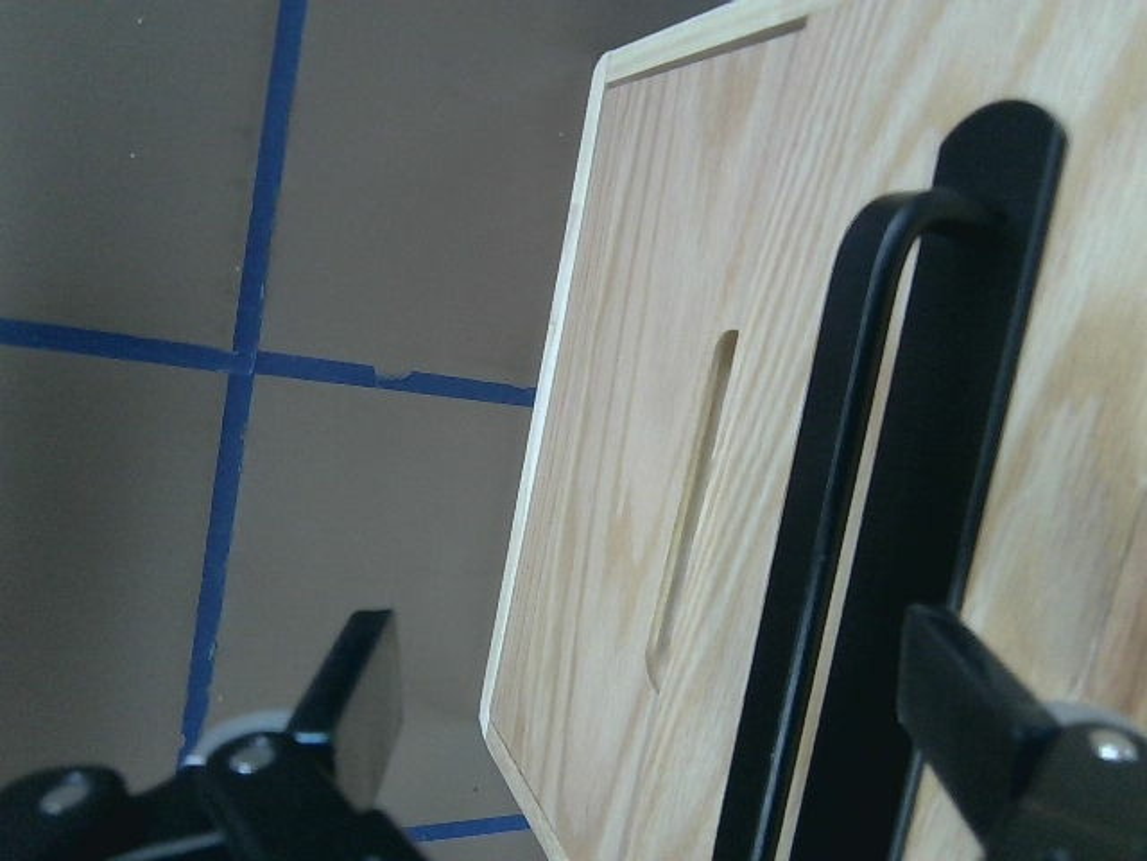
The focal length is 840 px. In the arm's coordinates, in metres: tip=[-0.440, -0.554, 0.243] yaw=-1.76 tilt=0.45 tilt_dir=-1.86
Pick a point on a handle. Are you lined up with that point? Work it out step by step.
Handle: pixel (816, 594)
Spot straight below the gripper: (386, 392)
Gap right in the picture: about 0.034 m
Gap up in the picture: about 0.002 m
Picture right, in the arm's axes = (cos(yaw), sin(yaw)) = (cos(-1.76), sin(-1.76)) = (-0.188, -0.982)
Picture up, in the arm's axes = (-sin(yaw), cos(yaw)) = (0.982, -0.188)
Move = gap right * picture right + gap up * picture up = 0.034 * (-0.188, -0.982) + 0.002 * (0.982, -0.188) = (-0.004, -0.034) m
New position = tip + move = (-0.440, -0.554) + (-0.004, -0.034) = (-0.444, -0.588) m
Distance to move = sqrt((-0.004)^2 + (-0.034)^2) = 0.034 m
Lined up (within 0.02 m)? 0.034 >= 0.02, so no
